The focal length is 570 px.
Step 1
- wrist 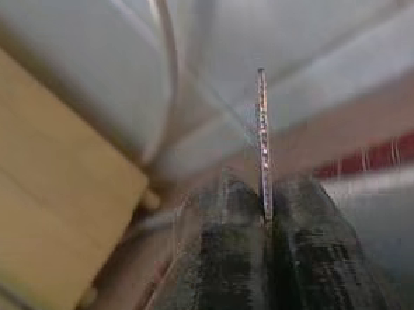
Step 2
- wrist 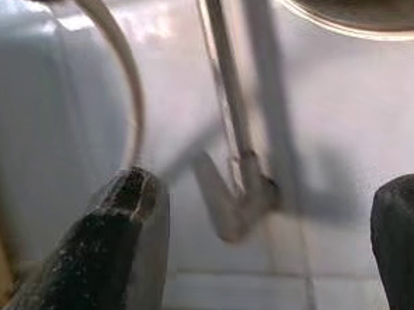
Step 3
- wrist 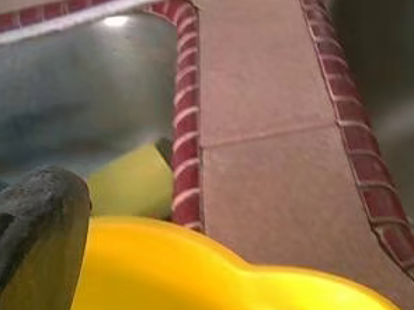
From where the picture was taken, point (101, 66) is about 43.2 centimeters away.
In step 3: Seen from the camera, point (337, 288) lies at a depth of 11.6 centimeters.
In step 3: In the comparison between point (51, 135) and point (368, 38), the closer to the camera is point (368, 38).
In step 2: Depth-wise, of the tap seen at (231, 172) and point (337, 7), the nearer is point (337, 7).
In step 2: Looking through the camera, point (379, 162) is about 39.9 centimeters away.
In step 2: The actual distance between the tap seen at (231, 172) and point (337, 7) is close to 13.5 centimeters.
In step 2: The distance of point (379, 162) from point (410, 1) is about 13.2 centimeters.
